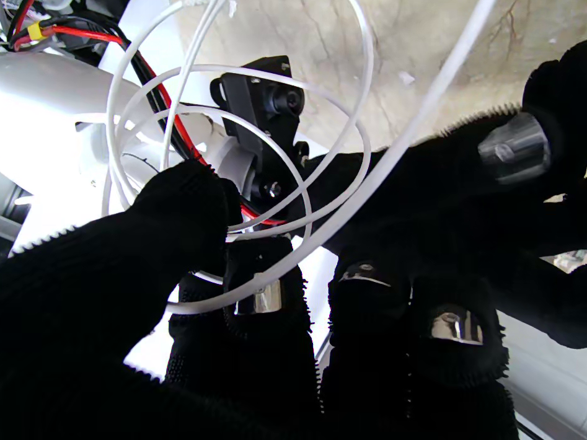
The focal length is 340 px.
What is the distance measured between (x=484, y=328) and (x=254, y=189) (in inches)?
5.42

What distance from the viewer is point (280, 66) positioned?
0.182 metres

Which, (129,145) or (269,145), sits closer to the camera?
(269,145)

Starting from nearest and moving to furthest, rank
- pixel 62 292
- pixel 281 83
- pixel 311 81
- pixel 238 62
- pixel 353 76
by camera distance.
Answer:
pixel 62 292, pixel 281 83, pixel 353 76, pixel 311 81, pixel 238 62

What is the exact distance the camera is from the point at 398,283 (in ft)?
0.305

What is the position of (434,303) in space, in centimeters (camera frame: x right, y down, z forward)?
(3.5, 2.1, 8.4)

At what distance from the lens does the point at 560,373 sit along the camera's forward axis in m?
0.486

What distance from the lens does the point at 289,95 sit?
0.175m

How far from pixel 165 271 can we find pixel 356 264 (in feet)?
0.172

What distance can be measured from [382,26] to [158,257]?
0.334 m

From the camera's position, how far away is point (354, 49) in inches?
14.91

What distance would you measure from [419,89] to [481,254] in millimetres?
312

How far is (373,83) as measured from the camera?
425mm

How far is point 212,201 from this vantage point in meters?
0.087

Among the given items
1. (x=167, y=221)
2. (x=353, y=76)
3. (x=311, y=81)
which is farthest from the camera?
(x=311, y=81)

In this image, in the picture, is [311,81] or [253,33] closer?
[253,33]

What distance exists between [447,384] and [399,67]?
0.362 metres

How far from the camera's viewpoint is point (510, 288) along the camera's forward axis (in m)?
0.129

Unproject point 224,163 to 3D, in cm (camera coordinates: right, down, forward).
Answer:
(-4.0, -3.2, 19.6)

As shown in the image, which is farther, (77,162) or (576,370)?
(576,370)

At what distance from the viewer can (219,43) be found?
0.540m

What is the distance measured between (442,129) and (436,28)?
185 mm

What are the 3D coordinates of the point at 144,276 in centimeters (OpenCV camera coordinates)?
(-2.8, 1.1, 6.3)
